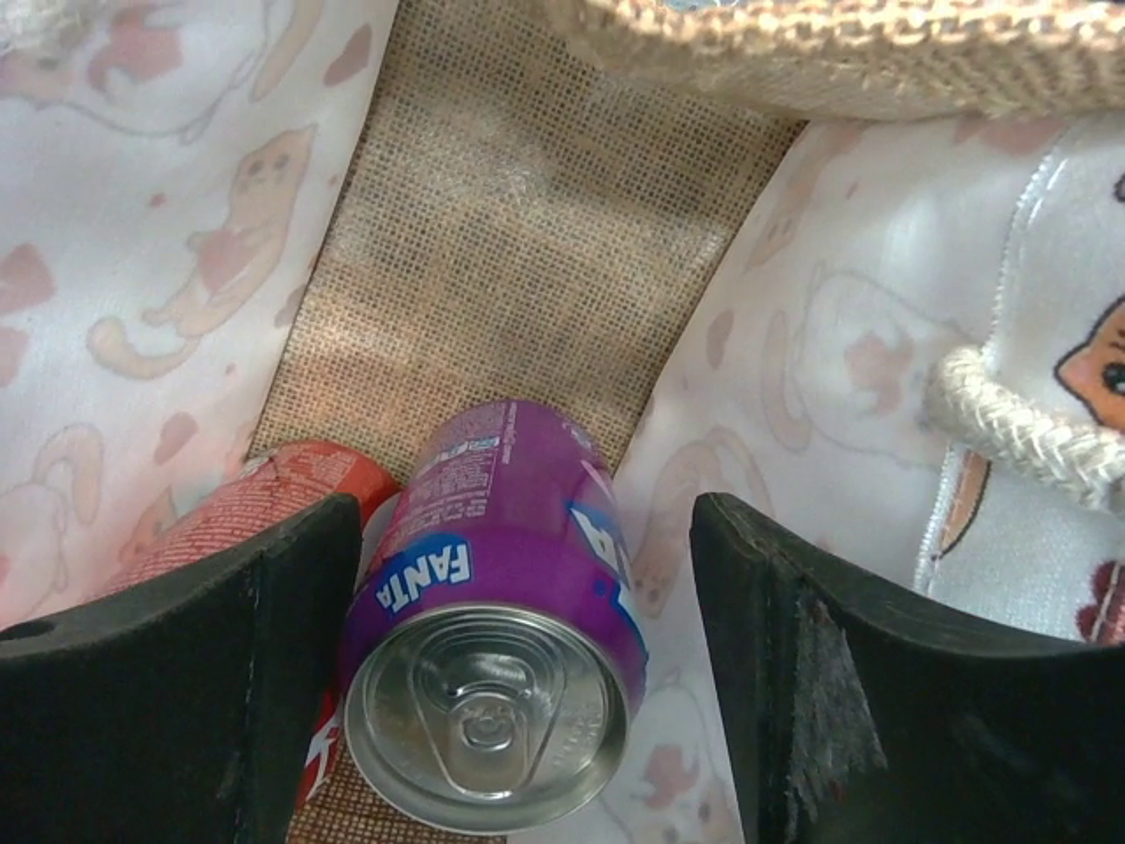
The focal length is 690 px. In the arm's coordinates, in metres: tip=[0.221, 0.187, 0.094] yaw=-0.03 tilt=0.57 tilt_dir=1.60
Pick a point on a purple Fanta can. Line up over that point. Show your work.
Purple Fanta can: at (494, 660)
Spot straight below the gripper: (526, 506)
Error right in the image: about -0.004 m
Error up in the image: about -0.015 m
Image right, in the arm's axes = (cos(yaw), sin(yaw)) = (cos(-0.03), sin(-0.03)) = (1.000, -0.030)
Image up, in the arm's axes = (-sin(yaw), cos(yaw)) = (0.030, 1.000)
Move = error right * image right + error up * image up = -0.004 * (1.000, -0.030) + (-0.015) * (0.030, 1.000) = (-0.004, -0.015) m
New position = tip + move = (0.221, 0.187) + (-0.004, -0.015) = (0.217, 0.172) m
Length of the move = sqrt((-0.004)^2 + (-0.015)^2) = 0.016 m
Lined up before the move (within 0.02 m)? 0.016 < 0.02, so yes
